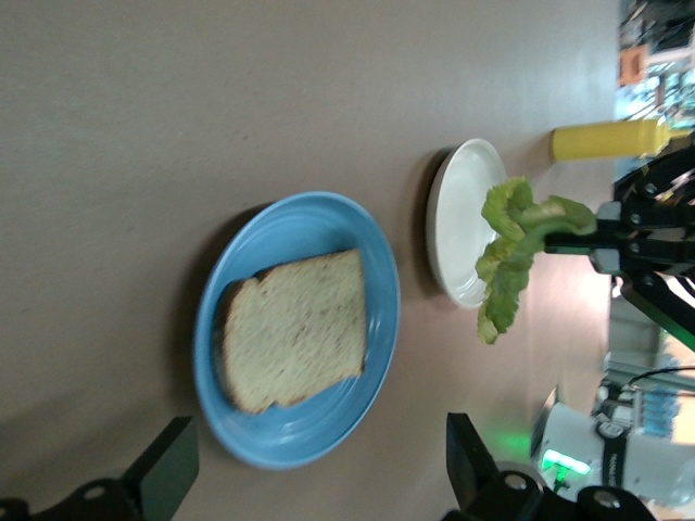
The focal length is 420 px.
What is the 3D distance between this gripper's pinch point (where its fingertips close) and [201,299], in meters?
0.122

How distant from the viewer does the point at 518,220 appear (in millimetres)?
374

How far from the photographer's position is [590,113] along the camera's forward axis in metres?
1.032

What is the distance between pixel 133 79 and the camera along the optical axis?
22.8 cm

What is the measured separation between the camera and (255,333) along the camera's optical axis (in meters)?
0.281

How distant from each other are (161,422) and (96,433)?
0.119ft

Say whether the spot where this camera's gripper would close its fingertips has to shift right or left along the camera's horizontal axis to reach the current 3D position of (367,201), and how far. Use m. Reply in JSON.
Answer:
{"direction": "right", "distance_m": 0.026}

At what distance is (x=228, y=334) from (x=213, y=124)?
0.439ft

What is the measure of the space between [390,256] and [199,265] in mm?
174

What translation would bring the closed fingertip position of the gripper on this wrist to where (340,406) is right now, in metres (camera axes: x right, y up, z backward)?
(0.001, -0.058, -0.193)

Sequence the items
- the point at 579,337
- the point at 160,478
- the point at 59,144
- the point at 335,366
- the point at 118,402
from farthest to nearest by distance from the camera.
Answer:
1. the point at 579,337
2. the point at 335,366
3. the point at 118,402
4. the point at 59,144
5. the point at 160,478

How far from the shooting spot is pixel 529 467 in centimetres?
84.2

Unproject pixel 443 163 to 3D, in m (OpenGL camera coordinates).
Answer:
(0.103, 0.113, -0.467)

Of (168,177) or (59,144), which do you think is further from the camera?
(168,177)

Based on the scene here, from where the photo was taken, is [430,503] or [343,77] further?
[430,503]

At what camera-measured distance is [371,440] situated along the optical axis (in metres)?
0.421

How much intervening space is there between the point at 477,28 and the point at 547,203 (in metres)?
0.297

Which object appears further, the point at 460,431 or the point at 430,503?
the point at 430,503

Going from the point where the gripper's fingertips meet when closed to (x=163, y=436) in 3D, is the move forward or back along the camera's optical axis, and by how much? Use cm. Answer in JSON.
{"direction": "back", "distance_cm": 3.2}

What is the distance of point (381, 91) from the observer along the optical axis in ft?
1.296

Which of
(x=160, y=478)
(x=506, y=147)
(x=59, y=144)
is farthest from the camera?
(x=506, y=147)

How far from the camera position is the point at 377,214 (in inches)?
15.84

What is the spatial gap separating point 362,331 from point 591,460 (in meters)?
0.720

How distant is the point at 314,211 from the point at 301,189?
0.021 meters

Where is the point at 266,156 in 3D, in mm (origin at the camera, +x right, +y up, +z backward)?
(-60, 77, -300)

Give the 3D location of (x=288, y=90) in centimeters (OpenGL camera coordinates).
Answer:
(-4.6, 12.9, -31.1)

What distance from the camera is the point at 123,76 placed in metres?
0.224
